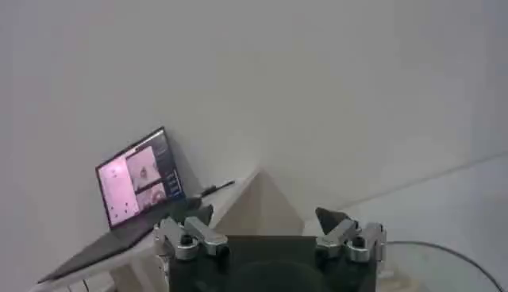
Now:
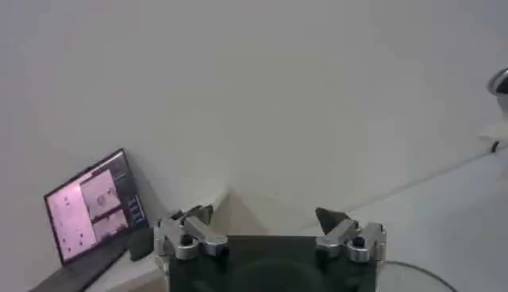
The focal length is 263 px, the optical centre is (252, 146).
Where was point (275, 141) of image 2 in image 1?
[307, 122]
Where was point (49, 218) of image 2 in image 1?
[100, 187]
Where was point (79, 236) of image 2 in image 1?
[125, 205]
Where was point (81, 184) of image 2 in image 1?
[126, 158]
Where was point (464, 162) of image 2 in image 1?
out of view
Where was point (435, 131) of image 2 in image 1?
[481, 114]
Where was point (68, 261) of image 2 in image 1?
[115, 226]
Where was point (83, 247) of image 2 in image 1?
[128, 215]
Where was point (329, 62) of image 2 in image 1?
[366, 41]
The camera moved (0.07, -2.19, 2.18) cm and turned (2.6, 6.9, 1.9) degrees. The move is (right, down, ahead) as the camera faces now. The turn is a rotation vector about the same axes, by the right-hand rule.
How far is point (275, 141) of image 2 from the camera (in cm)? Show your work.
In image 1: (307, 122)
Lens distortion: small
Without the rotation = (307, 122) rotated by (-2.6, -6.9, -1.9) degrees = (274, 133)
Parallax in y = 133 - 141 = -8 px, too small to triangulate
Depth by eye: about 68.3 cm
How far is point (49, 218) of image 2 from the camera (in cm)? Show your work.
In image 1: (100, 187)
Lens distortion: small
Without the rotation = (100, 187) rotated by (-2.6, -6.9, -1.9) degrees = (55, 209)
Parallax in y = 209 - 218 = -9 px, too small to triangulate
Depth by eye: about 85.3 cm
